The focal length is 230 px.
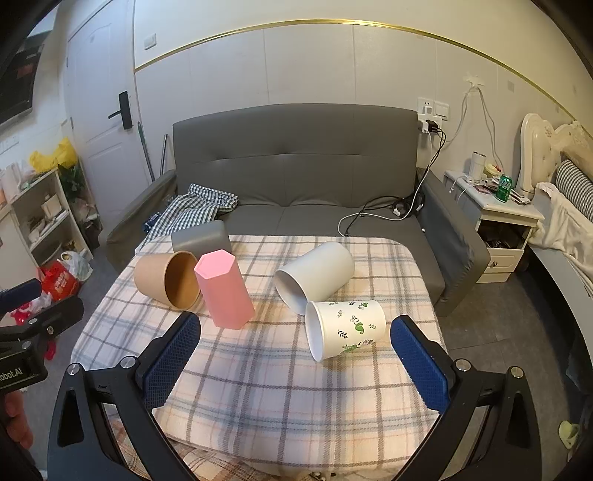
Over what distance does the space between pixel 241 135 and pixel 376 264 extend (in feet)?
2.67

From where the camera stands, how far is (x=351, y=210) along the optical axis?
93.6 cm

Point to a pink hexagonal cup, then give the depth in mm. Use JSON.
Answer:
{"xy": [224, 292], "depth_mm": 253}

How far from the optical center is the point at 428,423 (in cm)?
16.3

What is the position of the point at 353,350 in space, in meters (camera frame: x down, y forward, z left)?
(0.126, 0.256, -0.070)

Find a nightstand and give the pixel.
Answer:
[500, 226]

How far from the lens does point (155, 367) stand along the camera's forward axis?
0.202 ft

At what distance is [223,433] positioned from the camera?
0.17 m

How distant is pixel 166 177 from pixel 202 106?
0.41m

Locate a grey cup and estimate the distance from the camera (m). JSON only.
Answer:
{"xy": [200, 237], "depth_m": 0.368}

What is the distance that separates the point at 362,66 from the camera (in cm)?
72.3

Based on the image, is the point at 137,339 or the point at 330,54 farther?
the point at 330,54

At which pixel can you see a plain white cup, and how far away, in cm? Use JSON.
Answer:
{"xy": [315, 276], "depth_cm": 28.1}

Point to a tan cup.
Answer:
(167,279)

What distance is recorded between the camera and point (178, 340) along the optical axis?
0.08 meters

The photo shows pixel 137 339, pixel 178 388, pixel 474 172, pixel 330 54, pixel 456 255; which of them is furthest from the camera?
pixel 474 172

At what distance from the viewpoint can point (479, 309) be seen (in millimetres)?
801

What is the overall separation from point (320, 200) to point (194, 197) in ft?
1.89

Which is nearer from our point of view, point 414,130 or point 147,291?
point 147,291

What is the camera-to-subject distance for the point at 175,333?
0.08 meters

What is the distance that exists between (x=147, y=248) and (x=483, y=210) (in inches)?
43.97

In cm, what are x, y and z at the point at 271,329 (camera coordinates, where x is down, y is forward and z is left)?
(10.8, 28.8, 3.3)
